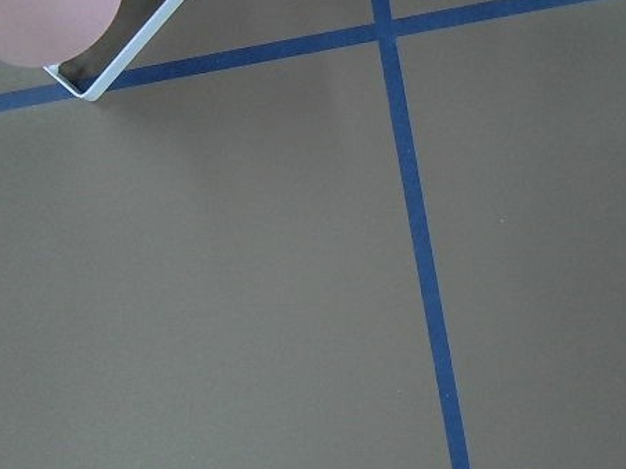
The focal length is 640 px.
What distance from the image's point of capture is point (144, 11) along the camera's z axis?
0.363 m

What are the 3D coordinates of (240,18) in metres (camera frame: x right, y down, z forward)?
(-0.041, -0.121, 0.360)

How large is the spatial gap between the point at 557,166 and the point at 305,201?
0.459ft

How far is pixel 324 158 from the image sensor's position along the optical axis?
35.9 centimetres

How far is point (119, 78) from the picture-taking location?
0.368 m

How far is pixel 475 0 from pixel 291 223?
15.9 cm

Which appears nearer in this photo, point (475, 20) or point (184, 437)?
point (475, 20)

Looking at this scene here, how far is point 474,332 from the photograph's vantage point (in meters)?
0.355

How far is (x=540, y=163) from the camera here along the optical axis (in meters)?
0.347

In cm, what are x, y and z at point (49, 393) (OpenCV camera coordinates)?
(-15.1, 9.1, 38.0)

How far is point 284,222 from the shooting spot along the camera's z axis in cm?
36.3

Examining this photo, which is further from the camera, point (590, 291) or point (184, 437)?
point (184, 437)

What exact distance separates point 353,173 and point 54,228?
174 millimetres

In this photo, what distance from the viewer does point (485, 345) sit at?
13.96 inches

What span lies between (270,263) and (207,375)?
2.89 inches

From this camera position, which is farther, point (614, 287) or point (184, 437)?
point (184, 437)

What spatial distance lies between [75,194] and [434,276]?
0.208 m

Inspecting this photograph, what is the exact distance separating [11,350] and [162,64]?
18.6cm

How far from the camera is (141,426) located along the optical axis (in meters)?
0.376

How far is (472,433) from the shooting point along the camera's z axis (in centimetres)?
35.8

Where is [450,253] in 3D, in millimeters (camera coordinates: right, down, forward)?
(76, 11, 354)
